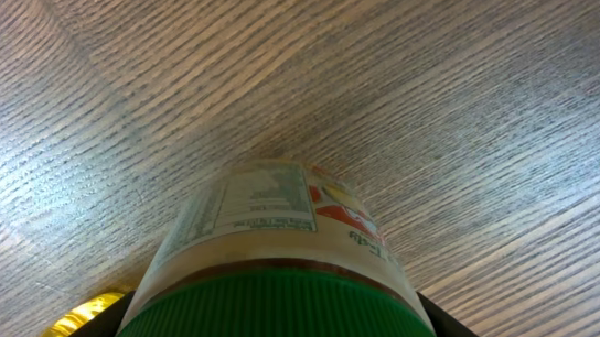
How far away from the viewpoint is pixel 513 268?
0.561ft

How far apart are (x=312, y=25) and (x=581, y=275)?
17.0cm

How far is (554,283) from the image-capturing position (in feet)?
0.57

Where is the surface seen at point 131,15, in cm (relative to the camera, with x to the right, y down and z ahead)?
(-6.3, -5.7, 13.1)

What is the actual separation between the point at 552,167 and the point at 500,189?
0.075 feet

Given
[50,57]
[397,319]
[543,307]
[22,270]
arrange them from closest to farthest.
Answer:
1. [397,319]
2. [50,57]
3. [22,270]
4. [543,307]

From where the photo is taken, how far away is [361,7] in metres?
0.14

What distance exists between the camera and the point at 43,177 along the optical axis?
145 mm

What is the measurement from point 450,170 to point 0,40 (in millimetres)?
187

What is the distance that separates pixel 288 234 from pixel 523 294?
0.510 feet

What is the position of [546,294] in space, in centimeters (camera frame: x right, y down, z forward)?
(11.8, 6.1, 17.6)

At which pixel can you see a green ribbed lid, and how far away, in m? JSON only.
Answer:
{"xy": [276, 323], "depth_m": 0.056}

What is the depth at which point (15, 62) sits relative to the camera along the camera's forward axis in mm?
132

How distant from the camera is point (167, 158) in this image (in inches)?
5.76

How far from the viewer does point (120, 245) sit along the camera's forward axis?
15.5cm

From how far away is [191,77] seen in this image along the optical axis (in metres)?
0.14

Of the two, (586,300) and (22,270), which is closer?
(22,270)

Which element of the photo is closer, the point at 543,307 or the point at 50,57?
the point at 50,57
